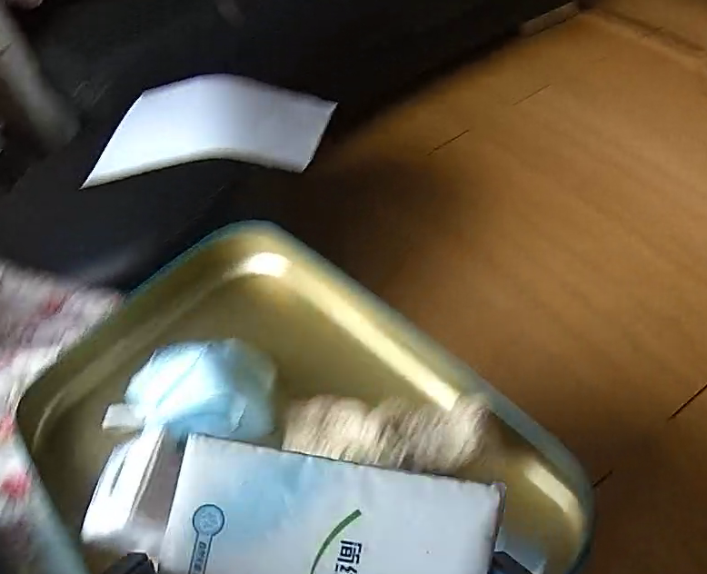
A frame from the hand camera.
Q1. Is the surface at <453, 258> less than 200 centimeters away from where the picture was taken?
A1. yes

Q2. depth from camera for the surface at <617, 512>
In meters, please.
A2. The depth is 0.596 meters.

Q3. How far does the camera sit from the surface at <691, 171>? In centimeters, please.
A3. 88.0 centimeters.

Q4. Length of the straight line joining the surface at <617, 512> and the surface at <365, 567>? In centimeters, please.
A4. About 56.4 centimeters.

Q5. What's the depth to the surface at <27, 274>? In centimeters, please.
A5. Roughly 57.4 centimeters.

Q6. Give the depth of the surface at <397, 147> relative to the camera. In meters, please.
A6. The depth is 1.060 meters.

